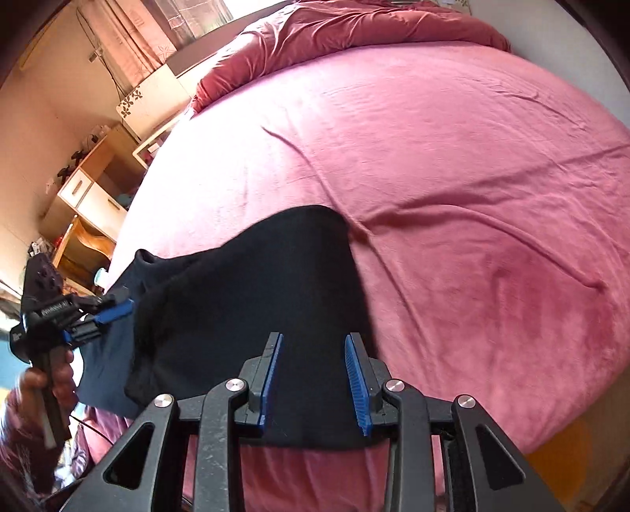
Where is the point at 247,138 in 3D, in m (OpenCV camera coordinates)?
(-0.108, -0.227, 0.346)

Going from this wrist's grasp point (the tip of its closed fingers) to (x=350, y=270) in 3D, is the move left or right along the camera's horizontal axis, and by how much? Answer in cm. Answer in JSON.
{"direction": "right", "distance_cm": 2.6}

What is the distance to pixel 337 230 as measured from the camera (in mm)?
185

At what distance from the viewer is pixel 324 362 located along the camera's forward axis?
5.48 inches

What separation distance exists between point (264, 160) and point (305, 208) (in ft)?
0.468

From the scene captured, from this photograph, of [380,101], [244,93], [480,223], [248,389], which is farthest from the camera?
[244,93]

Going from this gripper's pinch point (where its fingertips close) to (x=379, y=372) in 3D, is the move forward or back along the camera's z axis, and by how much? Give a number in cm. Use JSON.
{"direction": "back", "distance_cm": 4.3}

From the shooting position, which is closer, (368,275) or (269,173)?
(368,275)

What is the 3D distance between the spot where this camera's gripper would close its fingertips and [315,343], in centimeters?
1.7

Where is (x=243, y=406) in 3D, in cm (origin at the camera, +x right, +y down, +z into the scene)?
(-2.3, 4.4, 7.0)

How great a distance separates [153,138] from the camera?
4.013 feet

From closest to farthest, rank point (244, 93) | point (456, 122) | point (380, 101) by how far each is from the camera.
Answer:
point (456, 122) < point (380, 101) < point (244, 93)

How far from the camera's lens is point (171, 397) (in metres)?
0.063

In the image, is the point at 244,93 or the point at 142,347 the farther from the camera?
the point at 244,93

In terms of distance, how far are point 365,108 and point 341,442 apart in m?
0.374

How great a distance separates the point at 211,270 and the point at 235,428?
0.525ft

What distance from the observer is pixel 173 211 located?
1.049 ft

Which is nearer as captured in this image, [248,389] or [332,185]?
[248,389]

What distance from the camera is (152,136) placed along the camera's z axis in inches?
47.50

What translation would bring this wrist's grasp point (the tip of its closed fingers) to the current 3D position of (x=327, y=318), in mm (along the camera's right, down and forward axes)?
(8, -9, 22)

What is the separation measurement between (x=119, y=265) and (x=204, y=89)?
0.832 metres

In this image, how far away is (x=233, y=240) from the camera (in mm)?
198

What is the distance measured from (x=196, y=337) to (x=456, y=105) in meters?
0.417

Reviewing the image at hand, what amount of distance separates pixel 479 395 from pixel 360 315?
0.100 m

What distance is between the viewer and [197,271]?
20.3 centimetres

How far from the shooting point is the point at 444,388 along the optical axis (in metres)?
0.123

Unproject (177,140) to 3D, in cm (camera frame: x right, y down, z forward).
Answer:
(-42.6, -42.9, 59.1)
